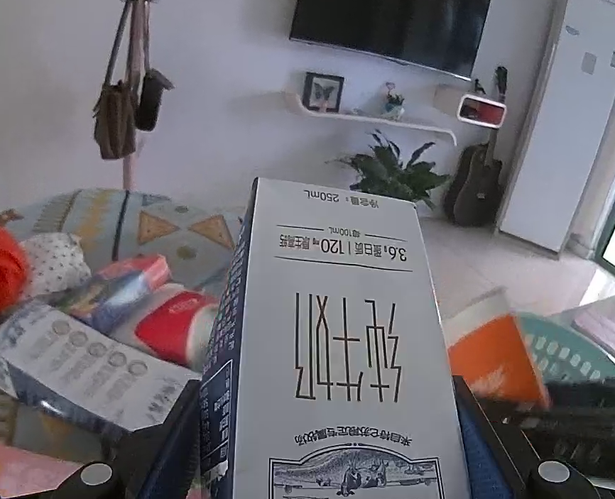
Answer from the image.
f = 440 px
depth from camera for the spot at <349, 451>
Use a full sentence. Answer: The depth of the spot at <349, 451> is 8.4 centimeters.
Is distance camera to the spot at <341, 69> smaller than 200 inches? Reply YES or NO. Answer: YES
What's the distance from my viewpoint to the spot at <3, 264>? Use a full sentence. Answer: The spot at <3, 264> appears at a camera distance of 25.8 centimeters.
